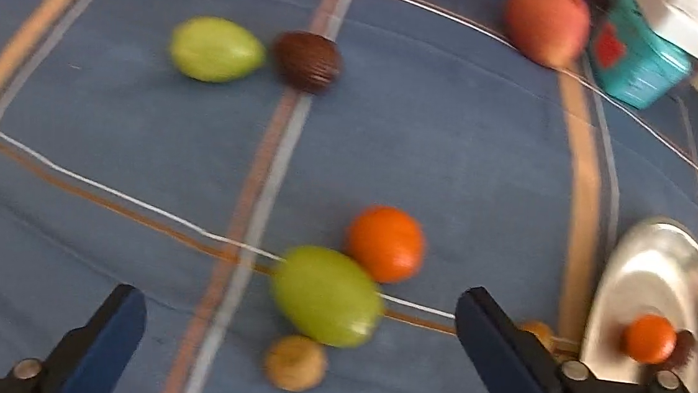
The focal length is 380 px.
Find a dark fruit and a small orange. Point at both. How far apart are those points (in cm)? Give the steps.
Dark fruit: pixel (309, 63), depth ~ 21.0 cm
Small orange: pixel (385, 239), depth ~ 16.6 cm
Difference across the image ~ 9.8 cm
Depth difference = 21.0 - 16.6 = 4.4 cm
Straight-line distance = sqrt(difference across the image**2 + depth difference**2) = sqrt(9.8**2 + 4.4**2) = 10.7 cm
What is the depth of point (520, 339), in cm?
7.3
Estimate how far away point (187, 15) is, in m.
0.25
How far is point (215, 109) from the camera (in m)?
0.22
